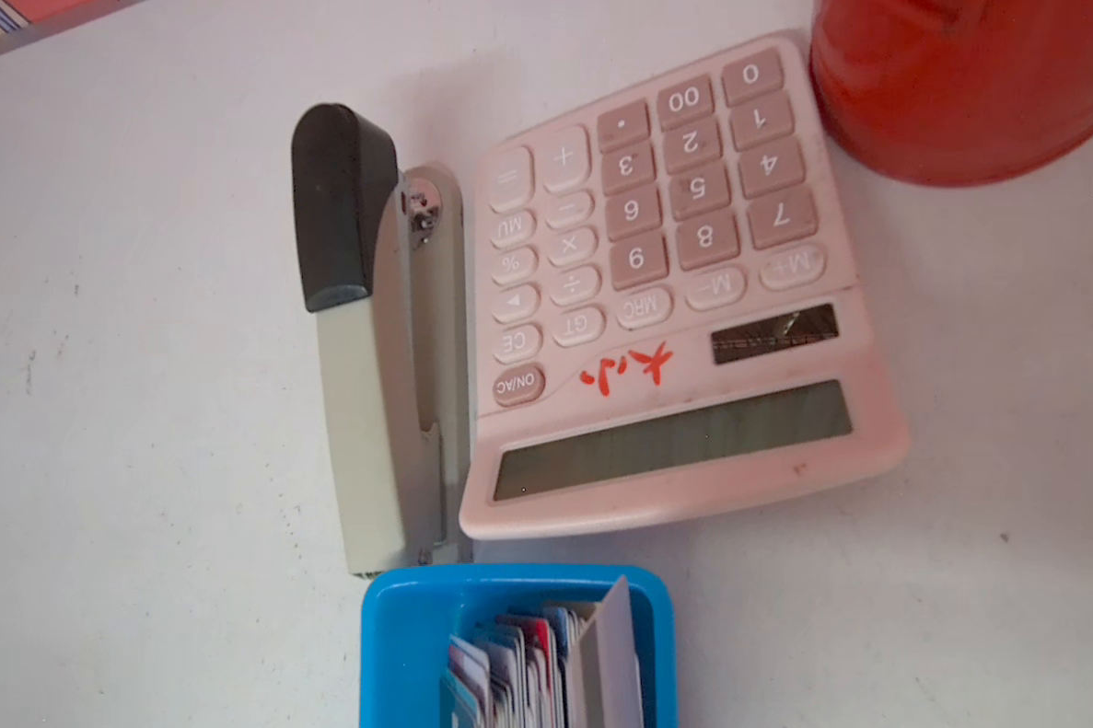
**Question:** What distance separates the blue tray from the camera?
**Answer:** 183mm

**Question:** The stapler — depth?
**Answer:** 201mm

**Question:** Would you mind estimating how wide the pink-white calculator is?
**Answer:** 117mm

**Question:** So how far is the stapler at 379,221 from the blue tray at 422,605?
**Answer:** 115mm

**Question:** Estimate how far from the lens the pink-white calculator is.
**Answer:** 176mm

